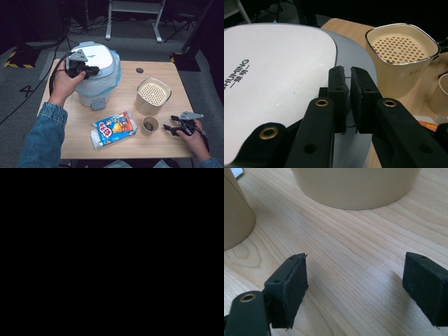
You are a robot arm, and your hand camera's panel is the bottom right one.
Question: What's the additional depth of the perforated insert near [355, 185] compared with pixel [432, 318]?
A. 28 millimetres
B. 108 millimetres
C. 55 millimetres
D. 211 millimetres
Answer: C. 55 millimetres

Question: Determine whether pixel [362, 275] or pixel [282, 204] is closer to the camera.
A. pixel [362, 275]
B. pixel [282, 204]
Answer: A. pixel [362, 275]

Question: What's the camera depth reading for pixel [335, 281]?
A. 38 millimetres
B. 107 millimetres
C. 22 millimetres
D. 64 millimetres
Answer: B. 107 millimetres

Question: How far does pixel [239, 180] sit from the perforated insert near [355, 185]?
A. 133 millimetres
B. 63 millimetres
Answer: A. 133 millimetres

